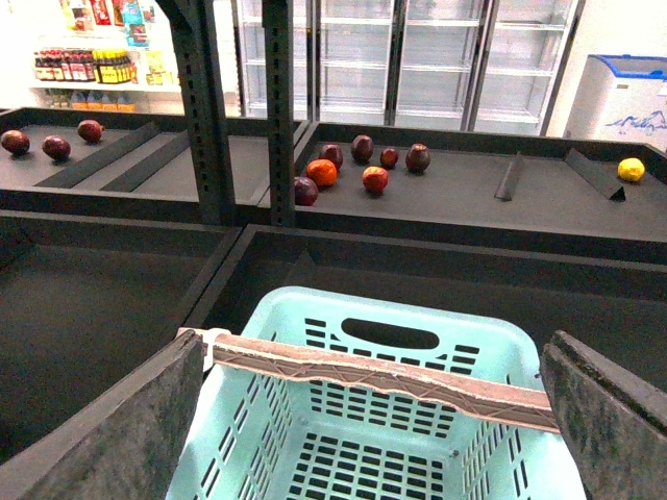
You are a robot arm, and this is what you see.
(1) From the fingertips, how far forward (along the gripper axis) is the basket at pixel (417, 314)? (Unit: inches) Leave out the unit.
Solution: 10.6
